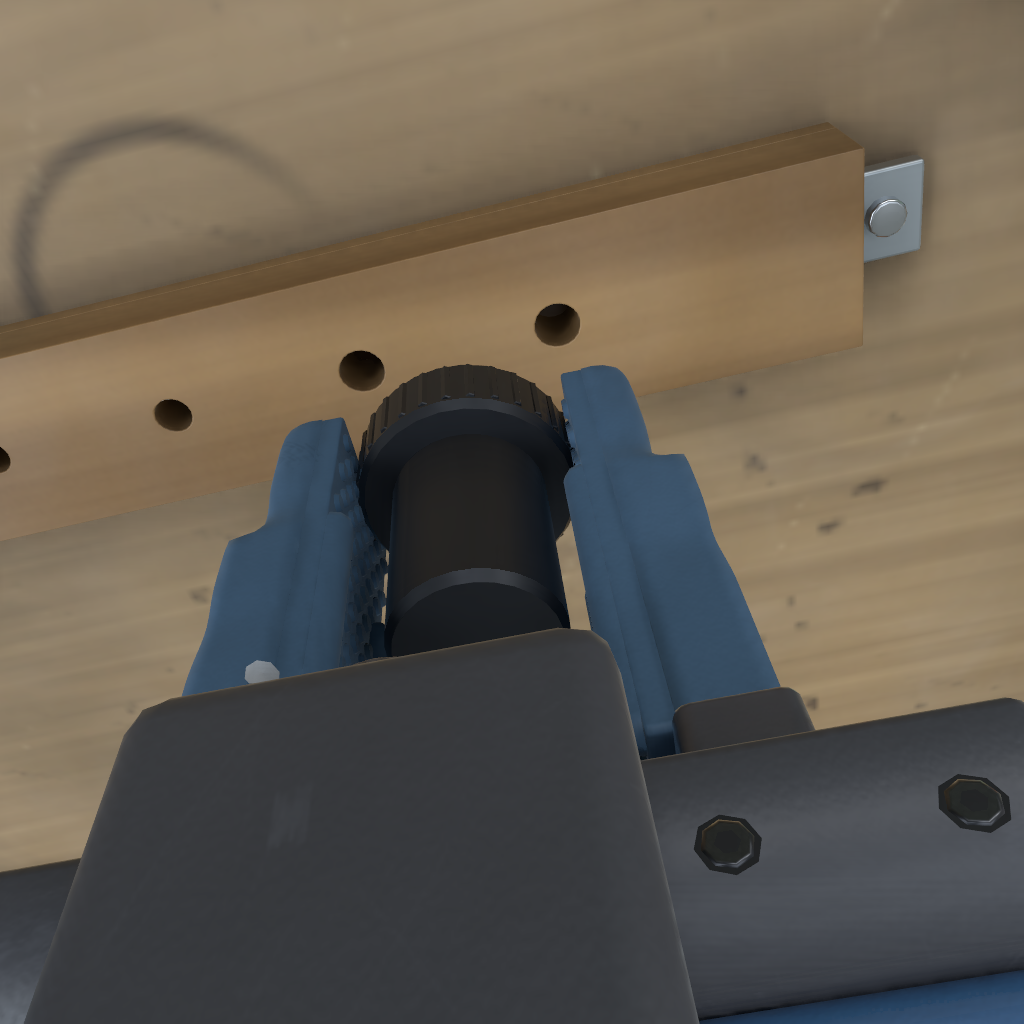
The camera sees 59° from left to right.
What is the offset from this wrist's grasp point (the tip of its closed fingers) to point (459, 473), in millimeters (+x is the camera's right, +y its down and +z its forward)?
(0, 3, -26)

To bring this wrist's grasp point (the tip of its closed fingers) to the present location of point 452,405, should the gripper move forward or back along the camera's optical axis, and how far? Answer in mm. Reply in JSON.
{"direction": "back", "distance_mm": 20}

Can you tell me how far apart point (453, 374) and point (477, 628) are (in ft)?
0.150

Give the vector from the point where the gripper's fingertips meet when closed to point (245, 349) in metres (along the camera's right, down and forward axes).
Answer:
(-0.057, -0.031, 0.065)

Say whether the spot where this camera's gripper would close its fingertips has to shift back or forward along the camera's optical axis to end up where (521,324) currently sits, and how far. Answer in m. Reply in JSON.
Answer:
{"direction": "forward", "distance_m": 0.065}

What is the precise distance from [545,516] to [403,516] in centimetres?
2.1

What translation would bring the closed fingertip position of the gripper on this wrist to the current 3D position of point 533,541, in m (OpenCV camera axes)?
(0.010, 0.013, -0.034)

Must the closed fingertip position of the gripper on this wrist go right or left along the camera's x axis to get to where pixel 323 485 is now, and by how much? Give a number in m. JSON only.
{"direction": "left", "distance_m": 0.020}

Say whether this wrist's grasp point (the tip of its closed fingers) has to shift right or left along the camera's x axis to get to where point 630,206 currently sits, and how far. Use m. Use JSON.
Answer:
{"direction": "right", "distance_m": 0.035}

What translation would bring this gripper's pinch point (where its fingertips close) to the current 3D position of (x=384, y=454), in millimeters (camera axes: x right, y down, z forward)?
(-12, 0, -16)

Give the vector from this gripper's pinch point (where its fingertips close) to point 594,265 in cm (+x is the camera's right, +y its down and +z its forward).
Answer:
(2.7, -5.0, 5.8)

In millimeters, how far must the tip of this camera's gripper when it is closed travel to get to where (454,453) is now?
21

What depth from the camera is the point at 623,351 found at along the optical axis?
229mm

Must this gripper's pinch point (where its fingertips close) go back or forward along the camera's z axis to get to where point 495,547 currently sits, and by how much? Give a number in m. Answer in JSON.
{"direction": "back", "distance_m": 0.040}

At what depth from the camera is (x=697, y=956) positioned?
60 mm

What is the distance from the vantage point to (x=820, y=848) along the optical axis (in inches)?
2.55

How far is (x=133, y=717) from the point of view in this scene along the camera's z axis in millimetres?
331

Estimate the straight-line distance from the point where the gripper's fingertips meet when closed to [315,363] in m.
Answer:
0.084

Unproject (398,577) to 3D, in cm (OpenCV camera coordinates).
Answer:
(-1.5, 0.9, 12.1)

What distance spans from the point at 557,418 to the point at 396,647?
0.050 meters
